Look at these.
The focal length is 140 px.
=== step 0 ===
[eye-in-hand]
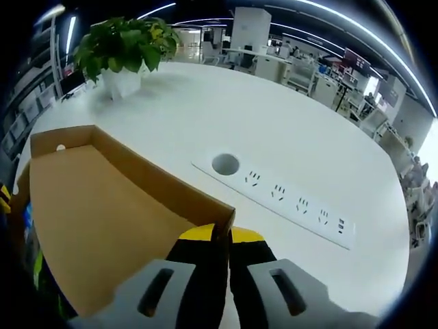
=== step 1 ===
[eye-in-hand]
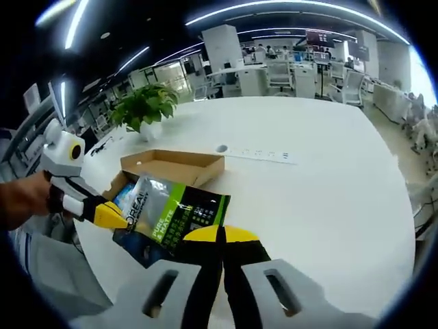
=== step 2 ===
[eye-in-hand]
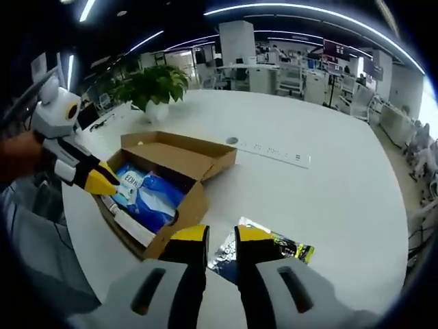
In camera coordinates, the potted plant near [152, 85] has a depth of 52.1cm.
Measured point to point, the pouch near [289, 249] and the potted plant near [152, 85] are 72.0cm apart.
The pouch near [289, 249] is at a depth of 20.2cm.
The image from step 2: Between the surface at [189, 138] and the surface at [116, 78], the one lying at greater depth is the surface at [116, 78].
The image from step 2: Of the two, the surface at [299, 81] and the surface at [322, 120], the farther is the surface at [299, 81].
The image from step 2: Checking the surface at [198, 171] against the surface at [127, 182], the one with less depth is the surface at [198, 171].
